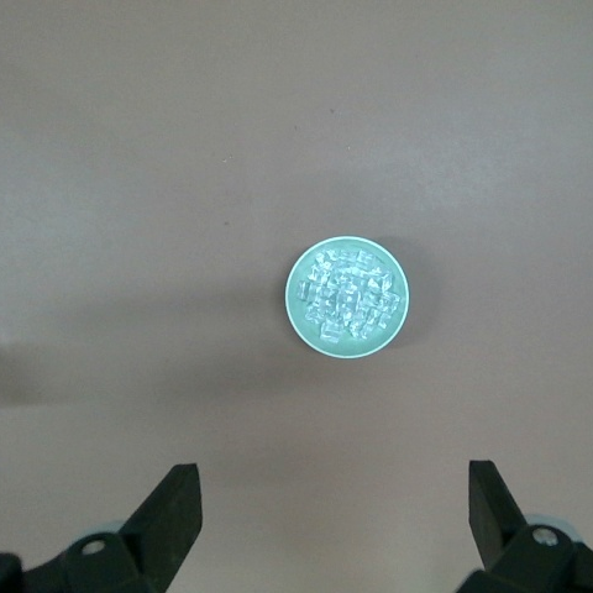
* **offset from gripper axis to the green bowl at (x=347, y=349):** 0.7 cm left, 4.3 cm down
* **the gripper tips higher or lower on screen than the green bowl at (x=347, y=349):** lower
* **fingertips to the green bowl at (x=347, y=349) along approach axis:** 38.5 cm
